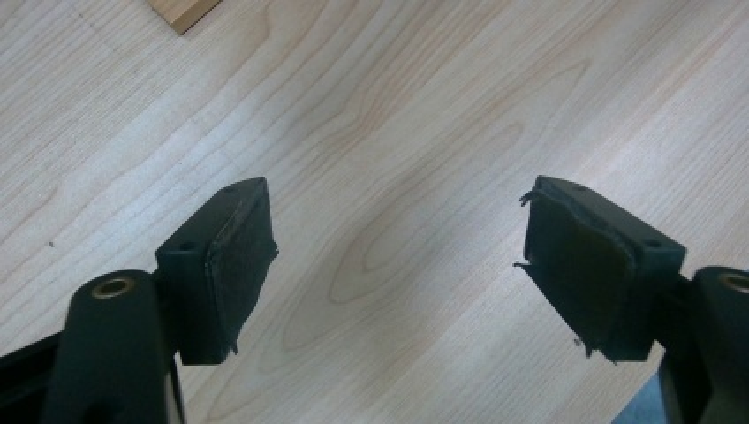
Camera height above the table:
18.0 centimetres
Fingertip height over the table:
7.4 centimetres
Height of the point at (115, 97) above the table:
0.0 centimetres
